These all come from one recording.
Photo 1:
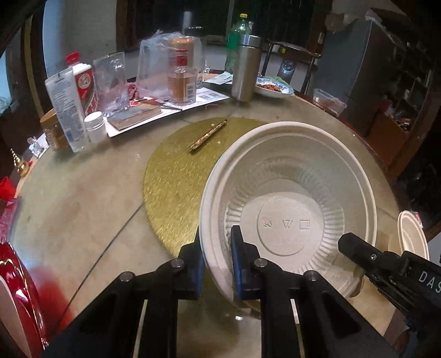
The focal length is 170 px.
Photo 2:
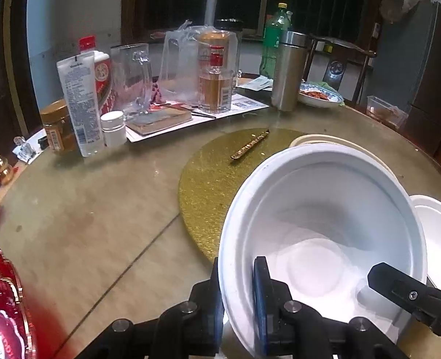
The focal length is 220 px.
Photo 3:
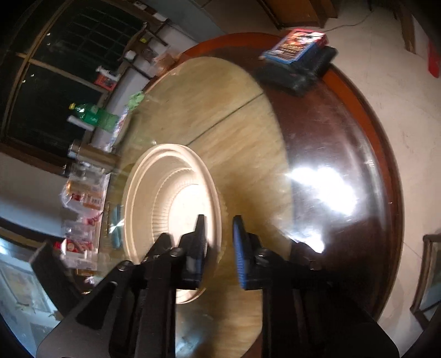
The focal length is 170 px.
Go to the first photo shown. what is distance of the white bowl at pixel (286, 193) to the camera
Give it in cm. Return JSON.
{"estimate_cm": 14.7}
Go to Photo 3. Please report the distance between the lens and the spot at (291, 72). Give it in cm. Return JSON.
{"estimate_cm": 17.0}
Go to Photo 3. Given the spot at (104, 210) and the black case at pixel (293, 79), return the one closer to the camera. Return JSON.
{"estimate": "black case at pixel (293, 79)"}
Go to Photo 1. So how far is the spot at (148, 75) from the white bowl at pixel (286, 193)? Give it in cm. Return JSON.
{"estimate_cm": 38.0}
